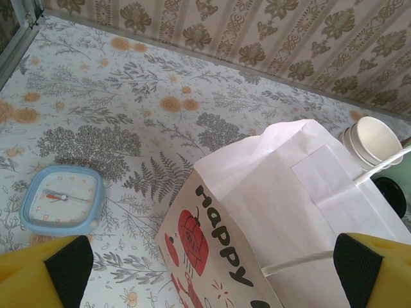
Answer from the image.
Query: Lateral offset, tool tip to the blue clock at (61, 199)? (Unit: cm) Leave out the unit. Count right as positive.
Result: -19.6
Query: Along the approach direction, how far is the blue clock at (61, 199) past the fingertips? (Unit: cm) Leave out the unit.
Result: 19.8
